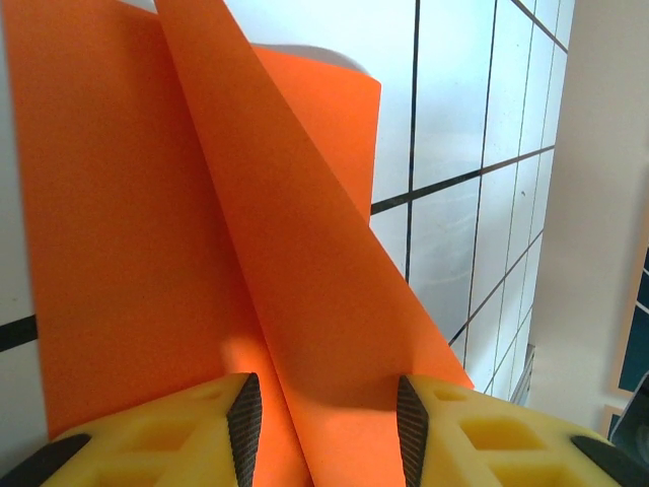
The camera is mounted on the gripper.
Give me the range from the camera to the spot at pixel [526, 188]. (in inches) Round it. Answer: 14
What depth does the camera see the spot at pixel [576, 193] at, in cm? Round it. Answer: 53
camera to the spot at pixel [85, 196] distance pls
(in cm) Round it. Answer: 6
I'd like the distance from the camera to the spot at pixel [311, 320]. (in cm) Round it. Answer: 9
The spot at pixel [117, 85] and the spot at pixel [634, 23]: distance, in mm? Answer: 602
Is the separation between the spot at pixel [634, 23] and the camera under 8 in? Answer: No.
